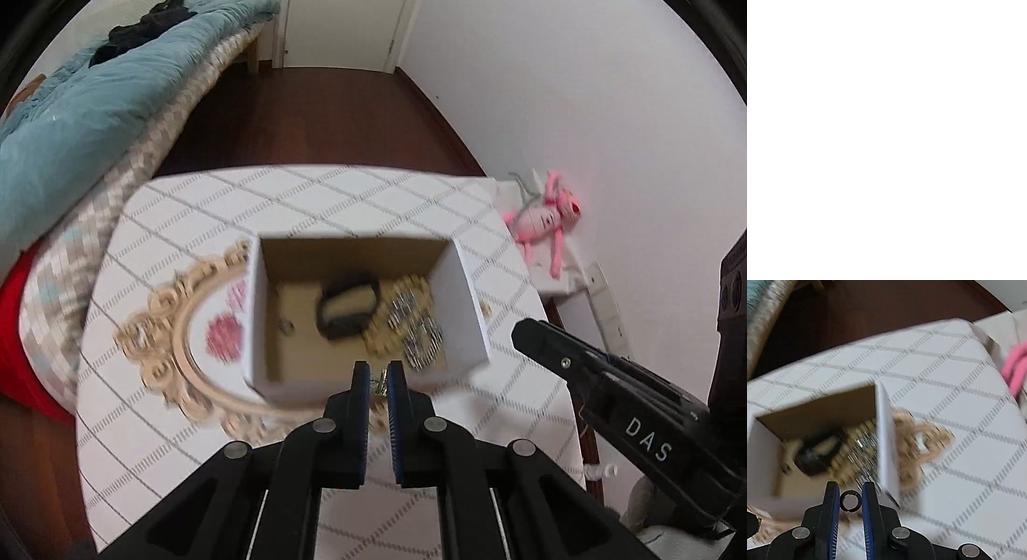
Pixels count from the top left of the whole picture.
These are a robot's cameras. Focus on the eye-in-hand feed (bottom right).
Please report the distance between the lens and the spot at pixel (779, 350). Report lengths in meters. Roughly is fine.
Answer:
1.37m.
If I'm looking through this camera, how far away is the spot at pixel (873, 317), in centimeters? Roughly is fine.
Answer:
128cm.
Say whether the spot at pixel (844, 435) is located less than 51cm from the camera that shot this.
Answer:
Yes.
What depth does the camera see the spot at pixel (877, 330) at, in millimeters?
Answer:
1194mm.
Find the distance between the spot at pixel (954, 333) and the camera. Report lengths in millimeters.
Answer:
361mm.
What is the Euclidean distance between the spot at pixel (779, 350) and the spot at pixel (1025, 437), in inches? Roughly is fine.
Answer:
60in.
